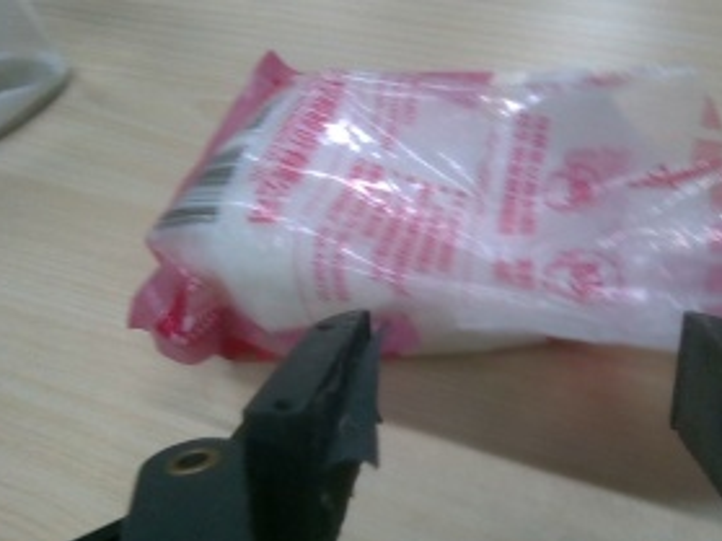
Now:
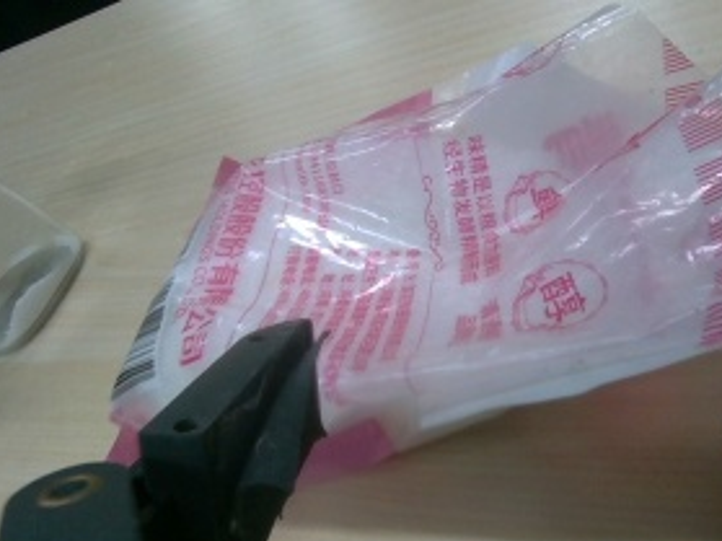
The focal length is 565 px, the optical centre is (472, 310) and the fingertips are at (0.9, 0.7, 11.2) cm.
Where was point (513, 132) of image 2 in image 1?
[571, 125]
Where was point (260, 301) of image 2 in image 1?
[327, 191]
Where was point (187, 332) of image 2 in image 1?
[259, 196]
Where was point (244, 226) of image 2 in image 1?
[318, 124]
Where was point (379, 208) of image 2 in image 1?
[441, 147]
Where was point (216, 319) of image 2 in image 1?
[288, 194]
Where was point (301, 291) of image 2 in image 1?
[363, 195]
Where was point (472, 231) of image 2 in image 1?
[514, 192]
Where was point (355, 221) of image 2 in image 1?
[417, 151]
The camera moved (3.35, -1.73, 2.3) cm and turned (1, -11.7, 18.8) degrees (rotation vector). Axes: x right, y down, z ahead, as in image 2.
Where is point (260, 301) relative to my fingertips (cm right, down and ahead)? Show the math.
Same point in image 1: (327, 191)
Lens distortion: small
With the camera's turn undone = (327, 191) rotated by (-1, 11.7, -18.8) degrees = (416, 238)
Shift in x = 416 - 260 = 156 px
Pixels from centre = 416 - 472 = -56 px
Depth = (focal length * move right - pixels from centre * move ahead) / shift = (565 * 3.35 - (-56) * 2.3) / 156 = (1892.75 - (-128.8)) / 156 = 2021.55 / 156 = 13.0 cm
Right of the camera = (x - centre x) * depth / focal length = (260 - 472) * 13.0 / 565 = -4.9 cm
Down from the camera = (y - centre y) * depth / focal length = (301 - 310) * 13.0 / 565 = -0.2 cm
From the fingertips = (right, down, depth) - fingertips = (-4.9, -0.2, 13.0) - (0.9, 0.7, 11.2) = (-5.8, -0.9, 1.8) cm
Would the fingertips close on that exact spot? no
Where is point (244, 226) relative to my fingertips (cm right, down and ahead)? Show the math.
Same point in image 1: (318, 124)
Lens distortion: small
With the camera's turn undone = (318, 124) rotated by (-1, 11.7, -18.8) degrees = (388, 181)
Shift in x = 388 - 244 = 144 px
Pixels from centre = 388 - 472 = -84 px
Depth = (focal length * move right - pixels from centre * move ahead) / shift = (565 * 3.35 - (-84) * 2.3) / 144 = (1892.75 - (-193.2)) / 144 = 2085.95 / 144 = 14.5 cm
Right of the camera = (x - centre x) * depth / focal length = (244 - 472) * 14.5 / 565 = -5.9 cm
Down from the camera = (y - centre y) * depth / focal length = (226 - 310) * 14.5 / 565 = -2.2 cm
From the fingertips = (right, down, depth) - fingertips = (-5.9, -2.2, 14.5) - (0.9, 0.7, 11.2) = (-6.8, -2.9, 3.3) cm
Would the fingertips close on that exact spot? no
